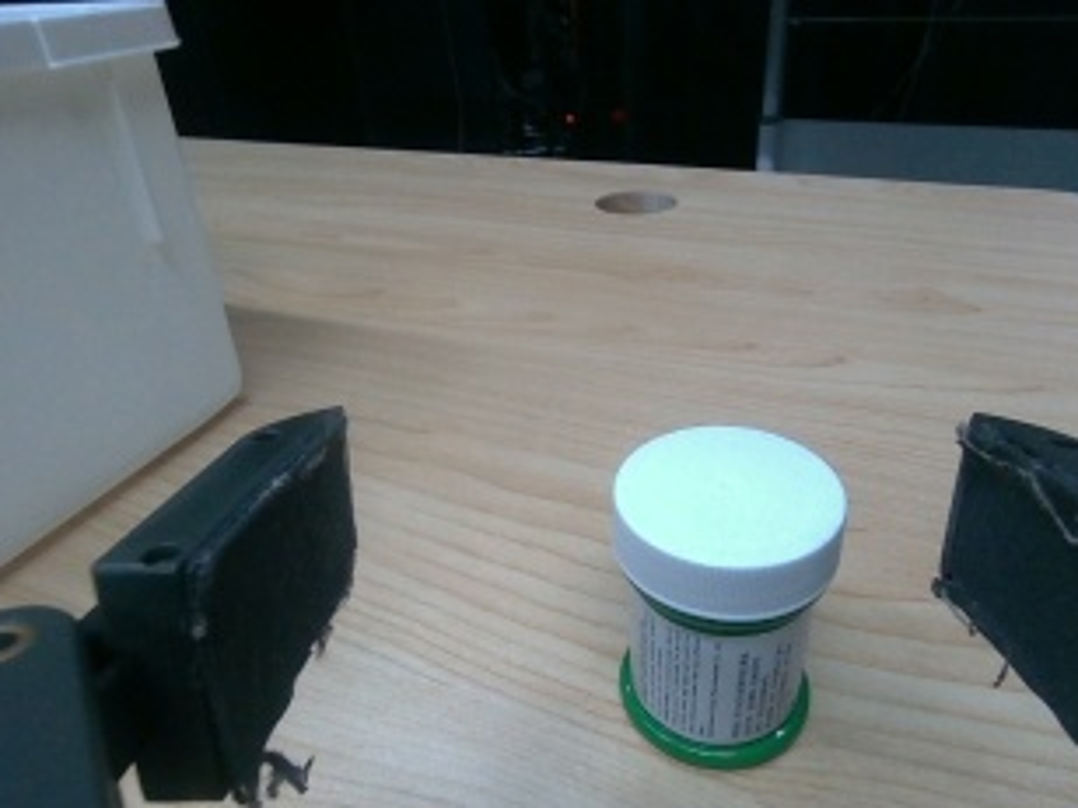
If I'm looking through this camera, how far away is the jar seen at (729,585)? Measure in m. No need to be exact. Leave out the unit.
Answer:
0.12
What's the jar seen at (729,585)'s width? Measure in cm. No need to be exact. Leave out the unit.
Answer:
3
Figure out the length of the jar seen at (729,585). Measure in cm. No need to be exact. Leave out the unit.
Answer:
7
